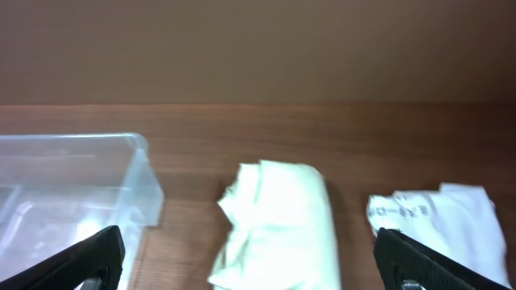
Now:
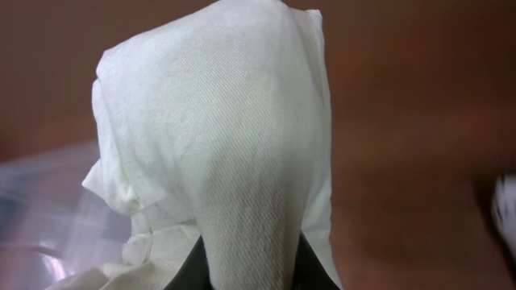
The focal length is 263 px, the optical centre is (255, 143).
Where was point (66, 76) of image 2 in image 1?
[65, 73]
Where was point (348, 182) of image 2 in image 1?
hidden
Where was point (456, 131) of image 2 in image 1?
[356, 173]
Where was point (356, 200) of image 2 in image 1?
hidden
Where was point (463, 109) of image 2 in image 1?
[360, 162]
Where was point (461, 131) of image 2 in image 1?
[358, 173]
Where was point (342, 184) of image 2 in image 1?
hidden
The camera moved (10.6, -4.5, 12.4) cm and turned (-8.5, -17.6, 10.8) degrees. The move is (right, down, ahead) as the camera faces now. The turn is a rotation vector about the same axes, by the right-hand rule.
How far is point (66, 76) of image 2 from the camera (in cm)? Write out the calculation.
In image 1: (65, 73)
Lens distortion: small
Corrected for the turn = (65, 73) rotated by (8.5, 17.6, -10.8) degrees = (152, 70)
Parallax in x = 152 - 66 = 86 px
Pixels from centre = 152 - 255 = -103 px
Depth = (focal length * move right - pixels from centre * move ahead) / parallax = (263 * 10.6 - (-103) * 12.4) / 86 = (2787.8 - (-1277.2)) / 86 = 4065 / 86 = 47.3 cm
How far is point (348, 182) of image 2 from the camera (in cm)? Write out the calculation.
In image 1: hidden, so can't triangulate
Estimated depth ~ 27.5 cm
